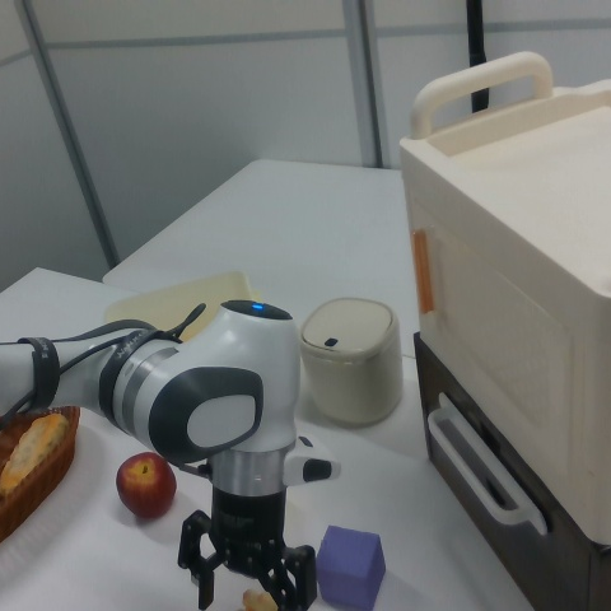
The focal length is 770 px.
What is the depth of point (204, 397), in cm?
64.2
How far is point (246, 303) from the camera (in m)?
0.722
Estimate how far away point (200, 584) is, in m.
0.824
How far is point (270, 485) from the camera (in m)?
0.732
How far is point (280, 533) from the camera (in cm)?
76.9
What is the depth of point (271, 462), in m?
0.725
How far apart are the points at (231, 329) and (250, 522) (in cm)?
19.8
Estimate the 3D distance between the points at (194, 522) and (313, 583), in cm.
13.7
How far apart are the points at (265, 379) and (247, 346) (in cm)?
3.7
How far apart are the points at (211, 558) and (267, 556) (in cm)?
6.4
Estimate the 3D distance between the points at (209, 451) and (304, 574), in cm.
18.9
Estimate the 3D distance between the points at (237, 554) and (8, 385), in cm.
30.2
